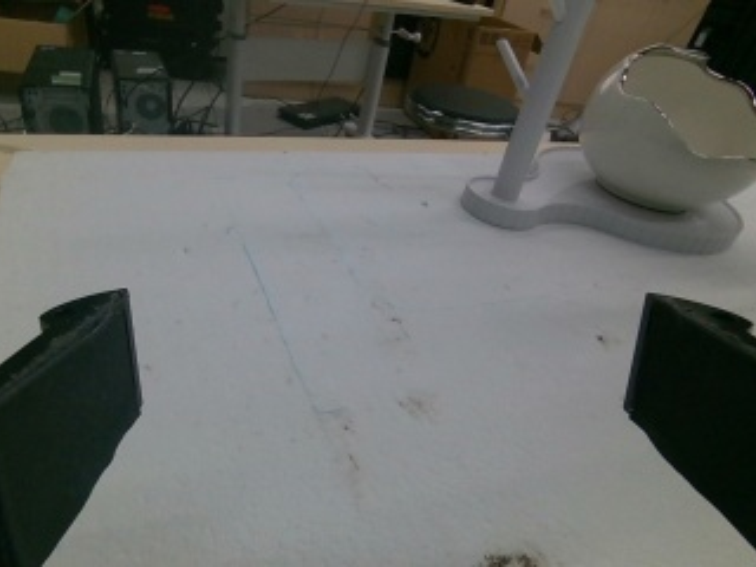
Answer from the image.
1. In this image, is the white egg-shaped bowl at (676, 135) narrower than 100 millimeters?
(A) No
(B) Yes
A
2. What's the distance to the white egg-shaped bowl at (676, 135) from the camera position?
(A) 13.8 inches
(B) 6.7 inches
A
